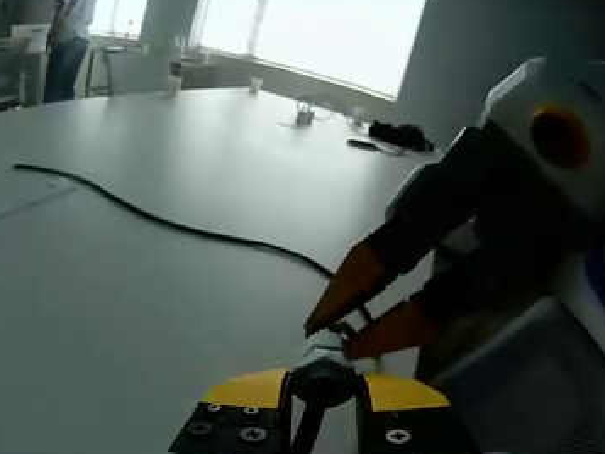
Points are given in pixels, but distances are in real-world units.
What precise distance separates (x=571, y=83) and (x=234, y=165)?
0.744m

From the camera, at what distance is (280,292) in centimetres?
43.6

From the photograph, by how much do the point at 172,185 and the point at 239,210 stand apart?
141 millimetres

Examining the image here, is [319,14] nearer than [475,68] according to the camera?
No

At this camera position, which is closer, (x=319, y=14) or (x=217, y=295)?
(x=217, y=295)

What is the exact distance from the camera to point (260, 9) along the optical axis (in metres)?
2.399

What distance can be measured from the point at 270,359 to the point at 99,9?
4328mm

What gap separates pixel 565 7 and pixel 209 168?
7.658ft

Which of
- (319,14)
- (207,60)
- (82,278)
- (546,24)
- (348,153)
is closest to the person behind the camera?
(82,278)

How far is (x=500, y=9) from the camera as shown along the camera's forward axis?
66.23 inches

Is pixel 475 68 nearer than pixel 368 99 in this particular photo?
Yes

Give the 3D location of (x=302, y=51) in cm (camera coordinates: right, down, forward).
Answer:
(-1.2, -128.3, 240.8)

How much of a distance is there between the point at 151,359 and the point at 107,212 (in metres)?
0.284

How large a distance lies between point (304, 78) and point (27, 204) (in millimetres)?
2283

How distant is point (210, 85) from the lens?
262.5 centimetres

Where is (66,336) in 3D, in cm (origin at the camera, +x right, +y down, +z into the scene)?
(-22.7, 10.7, 27.9)

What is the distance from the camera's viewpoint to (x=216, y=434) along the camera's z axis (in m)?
0.075

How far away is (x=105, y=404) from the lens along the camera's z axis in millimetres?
237

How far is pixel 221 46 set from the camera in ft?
8.720

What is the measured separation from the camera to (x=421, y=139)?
5.474ft

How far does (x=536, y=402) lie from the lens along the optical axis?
220 millimetres

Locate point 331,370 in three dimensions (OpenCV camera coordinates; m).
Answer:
(0.009, 0.045, 0.106)

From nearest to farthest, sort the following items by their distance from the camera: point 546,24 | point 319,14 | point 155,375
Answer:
point 155,375
point 546,24
point 319,14
